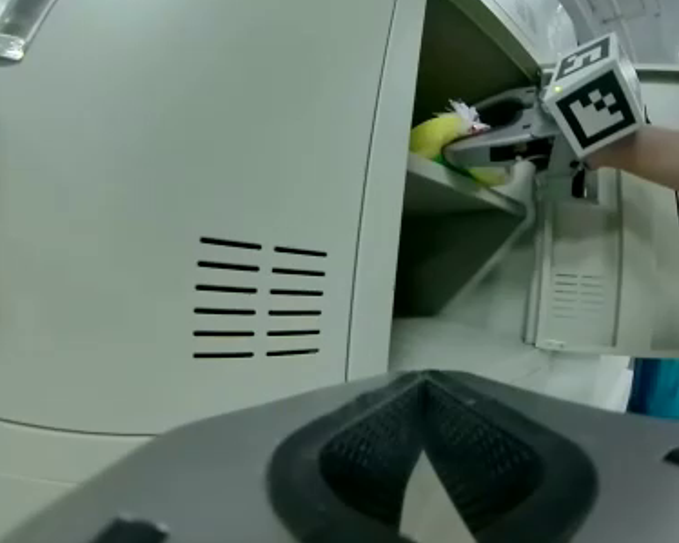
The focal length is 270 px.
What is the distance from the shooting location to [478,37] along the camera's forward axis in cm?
25.1

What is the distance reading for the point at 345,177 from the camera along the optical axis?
0.522 ft

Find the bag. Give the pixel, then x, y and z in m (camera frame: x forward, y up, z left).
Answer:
[440, 131], at (0.246, 0.146, -0.099)

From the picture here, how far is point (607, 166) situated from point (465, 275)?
1.045 feet

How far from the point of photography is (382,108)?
0.164 metres

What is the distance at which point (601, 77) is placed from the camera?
0.103 m

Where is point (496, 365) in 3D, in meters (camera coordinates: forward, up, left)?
(0.246, -0.103, -0.156)

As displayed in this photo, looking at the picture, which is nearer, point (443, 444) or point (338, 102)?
point (443, 444)

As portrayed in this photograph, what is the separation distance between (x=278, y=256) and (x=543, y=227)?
13.07 inches

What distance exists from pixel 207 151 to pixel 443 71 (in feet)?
1.365

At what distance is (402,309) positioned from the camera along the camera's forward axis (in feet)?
2.045

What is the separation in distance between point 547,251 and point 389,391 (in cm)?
32.3

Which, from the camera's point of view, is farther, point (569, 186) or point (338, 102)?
point (569, 186)

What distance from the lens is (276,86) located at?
13.5 centimetres

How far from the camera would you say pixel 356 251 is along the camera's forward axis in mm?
167

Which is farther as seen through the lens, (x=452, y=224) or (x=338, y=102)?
(x=452, y=224)

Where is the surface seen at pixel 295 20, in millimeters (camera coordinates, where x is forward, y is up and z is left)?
(132, 149, 37)

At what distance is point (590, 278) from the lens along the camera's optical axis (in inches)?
9.89
